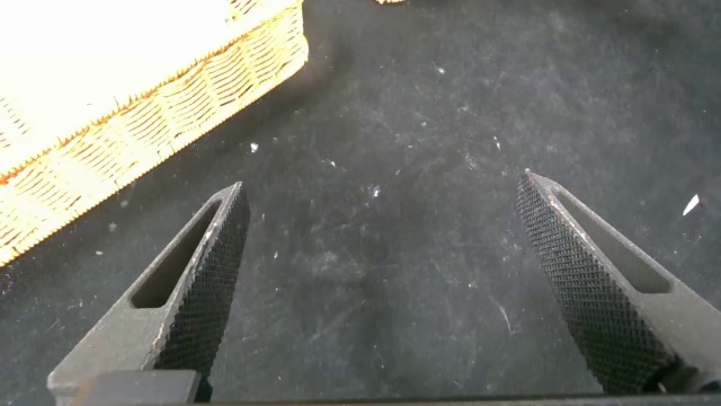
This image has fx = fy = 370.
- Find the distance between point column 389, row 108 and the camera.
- 27.5 cm
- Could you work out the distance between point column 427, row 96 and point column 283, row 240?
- 15.5 cm
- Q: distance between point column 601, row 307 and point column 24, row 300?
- 28.1 cm
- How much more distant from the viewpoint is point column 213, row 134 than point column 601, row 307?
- 17.5 cm
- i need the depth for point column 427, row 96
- 28.2 cm
